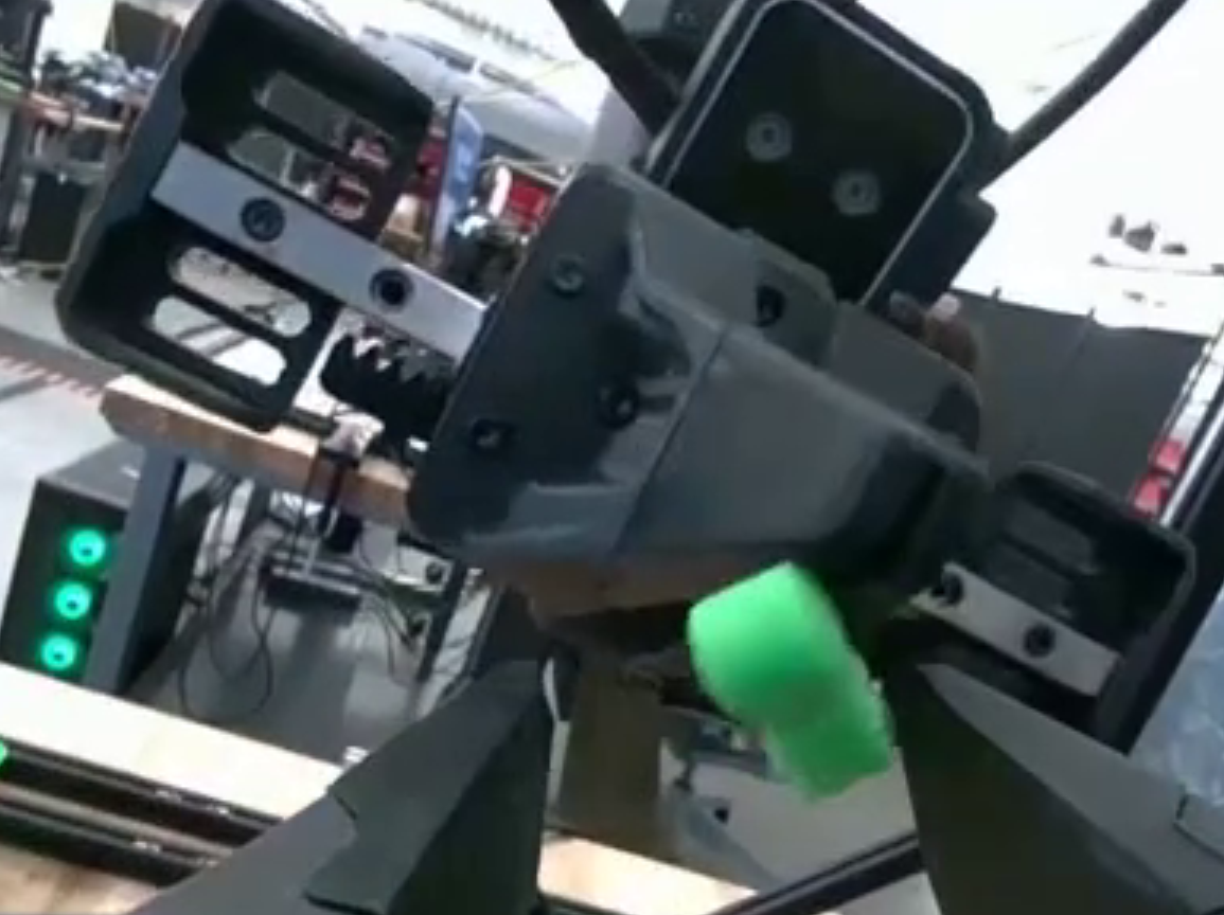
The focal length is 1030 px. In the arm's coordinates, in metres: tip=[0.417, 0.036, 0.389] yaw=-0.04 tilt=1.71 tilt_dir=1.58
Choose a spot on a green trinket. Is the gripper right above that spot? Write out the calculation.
Green trinket: at (790, 675)
Going straight down, the gripper lands: below the picture
Offset right in the picture ~ 0.000 m
Offset up in the picture ~ -0.013 m, ignoring height (the point only appears above the landing spot because of the viewpoint)
Picture right, in the arm's axes = (cos(yaw), sin(yaw)) = (cos(-0.04), sin(-0.04)) = (0.999, -0.040)
Picture up, in the arm's axes = (-sin(yaw), cos(yaw)) = (0.040, 0.999)
Move = offset right * picture right + offset up * picture up = 0.000 * (0.999, -0.040) + (-0.013) * (0.040, 0.999) = (-0.001, -0.013) m
New position = tip + move = (0.417, 0.036) + (-0.001, -0.013) = (0.416, 0.023) m
Distance to move = sqrt((-0.001)**2 + (-0.013)**2) = 0.013 m
Lined up (within 0.02 m)? 0.013 < 0.02, so yes
